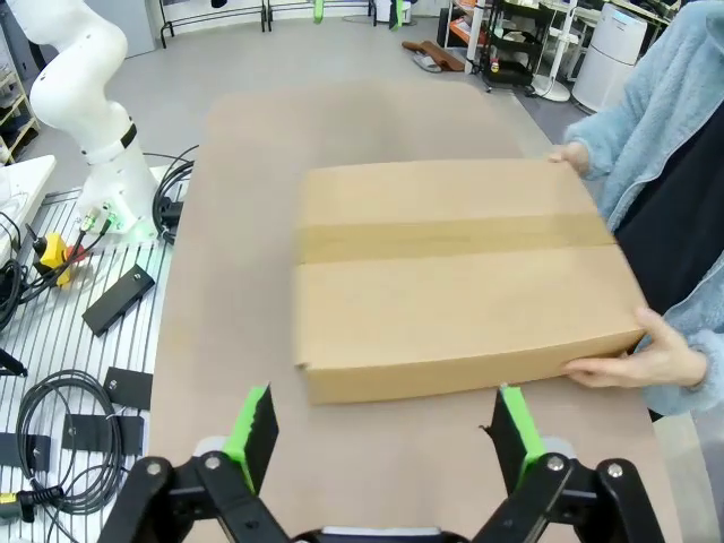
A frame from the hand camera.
farther target (pixel (523, 95), pixel (625, 272)): pixel (523, 95)
pixel (388, 238) depth value: 0.408 m
which nearer pixel (68, 163) vs pixel (477, 479): pixel (477, 479)
deeper of pixel (470, 42) and pixel (27, 313): pixel (470, 42)
distance from pixel (470, 42) to pixel (388, 238): 2.854 m
pixel (625, 272) ↔ pixel (477, 479) distance: 0.268 m
estimated 3D distance, pixel (68, 163) to pixel (523, 95): 3.185 m
